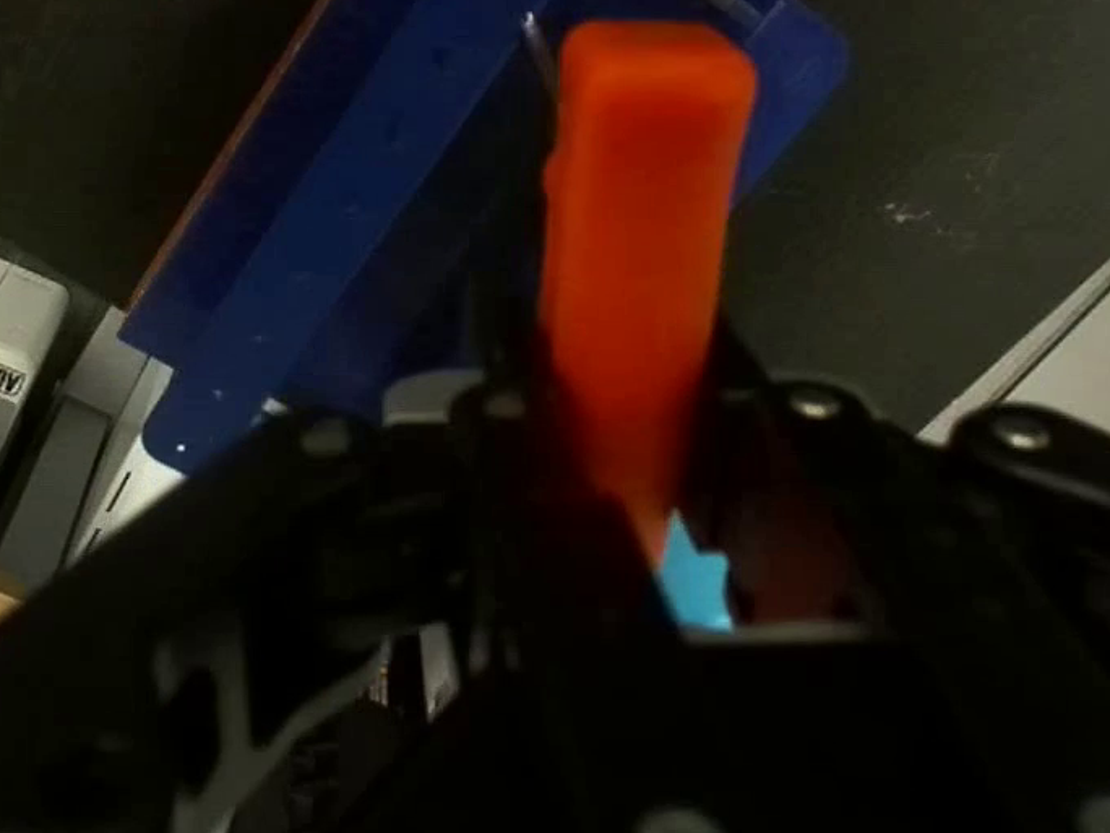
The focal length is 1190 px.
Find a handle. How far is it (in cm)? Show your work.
Location: (643, 215)
Opposite edges: (543, 274), (720, 299)
Apparent span = sqrt((720 - 543)^2 + (299 - 274)^2) = 179 px
Actual span: about 2.1 cm
Distance from the camera = focal length * actual span / apparent span = 1190 * 2.1 / 179 = 14.0 cm
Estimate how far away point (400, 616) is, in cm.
12.3
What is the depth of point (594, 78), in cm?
12.9
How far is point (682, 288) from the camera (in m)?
0.136
